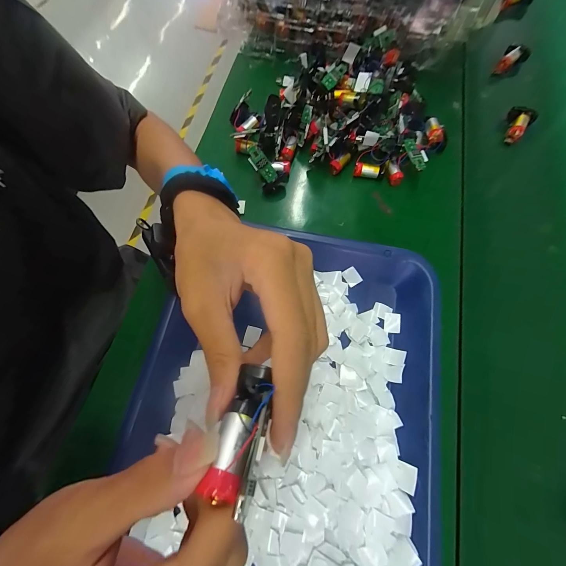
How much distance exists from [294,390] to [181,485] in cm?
5.1

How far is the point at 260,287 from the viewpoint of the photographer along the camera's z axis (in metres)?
0.123

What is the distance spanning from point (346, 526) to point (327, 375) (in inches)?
4.40

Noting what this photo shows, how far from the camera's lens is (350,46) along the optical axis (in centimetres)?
33.3

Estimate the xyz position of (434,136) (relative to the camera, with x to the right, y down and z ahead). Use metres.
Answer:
(0.186, -0.179, 0.334)

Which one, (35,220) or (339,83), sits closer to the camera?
(35,220)

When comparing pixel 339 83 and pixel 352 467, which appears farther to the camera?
pixel 339 83

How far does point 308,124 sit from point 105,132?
0.216 meters

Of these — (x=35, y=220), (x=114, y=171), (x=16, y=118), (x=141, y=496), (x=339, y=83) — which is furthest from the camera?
(x=339, y=83)

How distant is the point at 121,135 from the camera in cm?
27.2

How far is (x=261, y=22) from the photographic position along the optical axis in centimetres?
37.5

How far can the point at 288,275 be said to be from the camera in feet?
0.411

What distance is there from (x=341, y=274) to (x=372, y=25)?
1.129 ft

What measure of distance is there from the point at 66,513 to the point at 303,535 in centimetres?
18.5

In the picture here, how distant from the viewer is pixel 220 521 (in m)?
0.097

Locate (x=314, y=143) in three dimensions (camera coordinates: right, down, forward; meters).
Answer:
(0.040, -0.175, 0.343)

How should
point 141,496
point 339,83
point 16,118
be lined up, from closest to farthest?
point 141,496, point 16,118, point 339,83

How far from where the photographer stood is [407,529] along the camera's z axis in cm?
20.5

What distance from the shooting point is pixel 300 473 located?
0.224m

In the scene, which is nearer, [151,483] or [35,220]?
[151,483]

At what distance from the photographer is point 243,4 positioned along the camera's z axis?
0.372m

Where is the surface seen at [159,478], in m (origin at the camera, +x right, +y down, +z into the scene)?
(-0.045, 0.071, 0.099)

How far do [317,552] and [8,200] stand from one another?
1.198 ft
